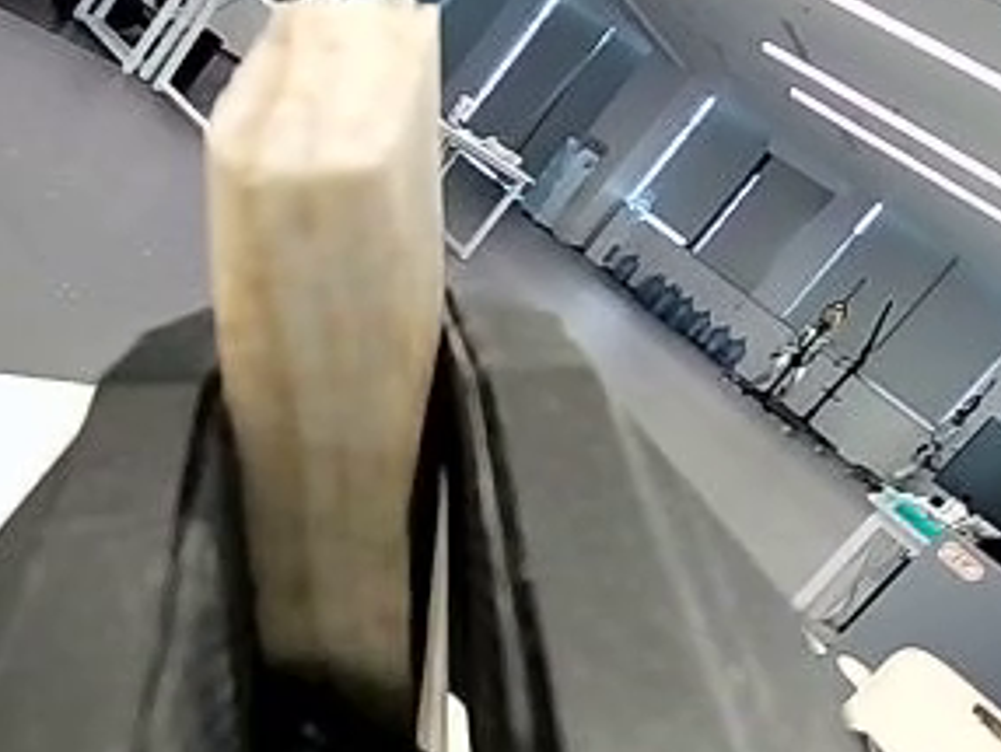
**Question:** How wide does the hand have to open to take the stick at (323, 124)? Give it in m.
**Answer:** 0.014 m

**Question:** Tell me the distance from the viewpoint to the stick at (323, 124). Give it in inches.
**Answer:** 2.7 in

